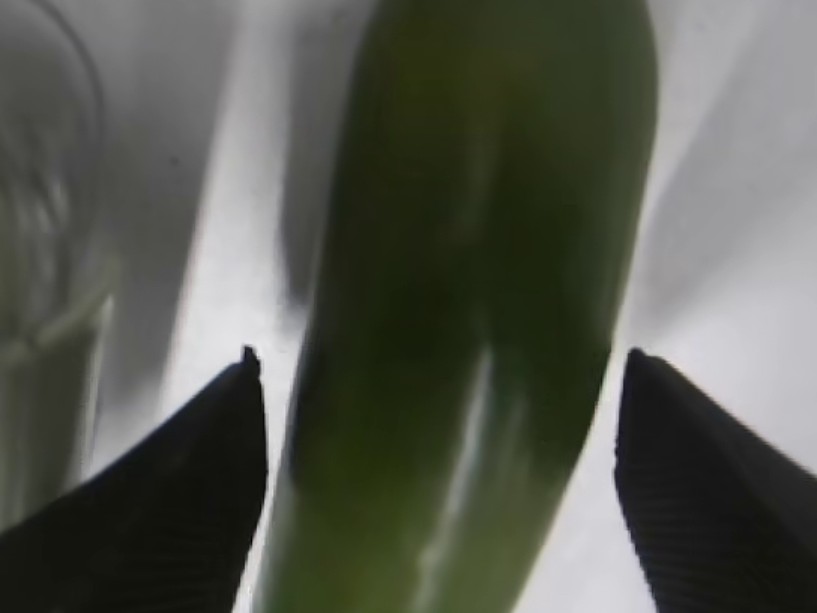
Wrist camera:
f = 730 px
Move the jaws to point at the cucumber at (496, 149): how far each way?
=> Adjust 0.6 cm right and 5.0 cm up.
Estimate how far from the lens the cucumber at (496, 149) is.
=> About 8.1 cm from the camera.
